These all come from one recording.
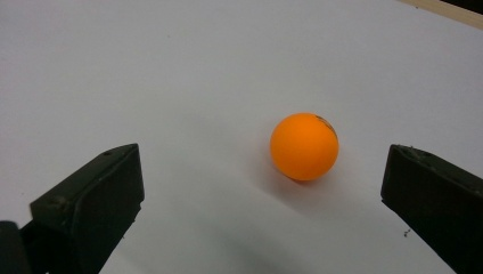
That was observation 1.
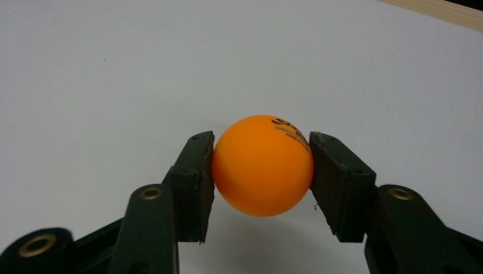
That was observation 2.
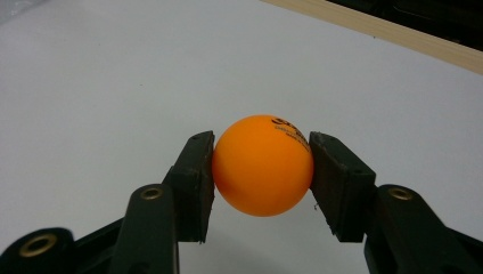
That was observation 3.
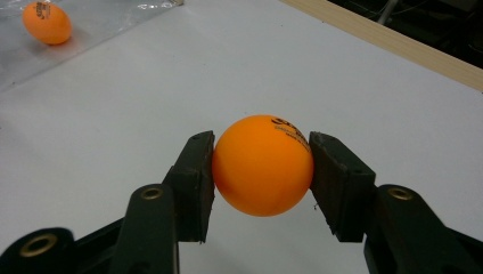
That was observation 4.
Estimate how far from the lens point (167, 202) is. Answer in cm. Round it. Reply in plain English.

Depth: 6 cm.

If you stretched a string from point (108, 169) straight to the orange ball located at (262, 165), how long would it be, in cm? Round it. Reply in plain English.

16 cm or so.

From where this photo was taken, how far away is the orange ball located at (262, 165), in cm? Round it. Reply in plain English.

8 cm.

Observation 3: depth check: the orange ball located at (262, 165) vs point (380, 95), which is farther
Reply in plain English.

That would be point (380, 95).

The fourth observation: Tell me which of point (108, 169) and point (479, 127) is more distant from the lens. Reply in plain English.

Point (479, 127), I'd say.

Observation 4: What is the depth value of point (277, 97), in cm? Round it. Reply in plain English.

The depth is 25 cm.

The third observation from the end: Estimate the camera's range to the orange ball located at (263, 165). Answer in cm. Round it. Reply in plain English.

Roughly 8 cm from the viewpoint.

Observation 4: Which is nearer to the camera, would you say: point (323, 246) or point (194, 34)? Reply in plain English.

point (323, 246)

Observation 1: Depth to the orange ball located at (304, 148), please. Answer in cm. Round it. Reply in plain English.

About 13 cm.

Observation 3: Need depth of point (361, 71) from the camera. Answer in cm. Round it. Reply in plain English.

27 cm.

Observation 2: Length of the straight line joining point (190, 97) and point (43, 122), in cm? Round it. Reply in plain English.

I'd say 10 cm.

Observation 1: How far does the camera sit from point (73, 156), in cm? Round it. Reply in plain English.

Somewhere near 16 cm.

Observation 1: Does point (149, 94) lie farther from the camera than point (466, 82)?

nope

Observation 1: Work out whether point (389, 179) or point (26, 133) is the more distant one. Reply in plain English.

It would be point (26, 133).

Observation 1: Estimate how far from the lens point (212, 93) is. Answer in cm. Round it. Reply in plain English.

The camera is 20 cm from point (212, 93).

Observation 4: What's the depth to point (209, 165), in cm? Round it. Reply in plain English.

It's roughly 8 cm from the lens.

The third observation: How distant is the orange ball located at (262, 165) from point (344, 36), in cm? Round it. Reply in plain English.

About 29 cm apart.

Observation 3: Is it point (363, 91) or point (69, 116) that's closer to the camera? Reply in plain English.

Point (69, 116) is closer.

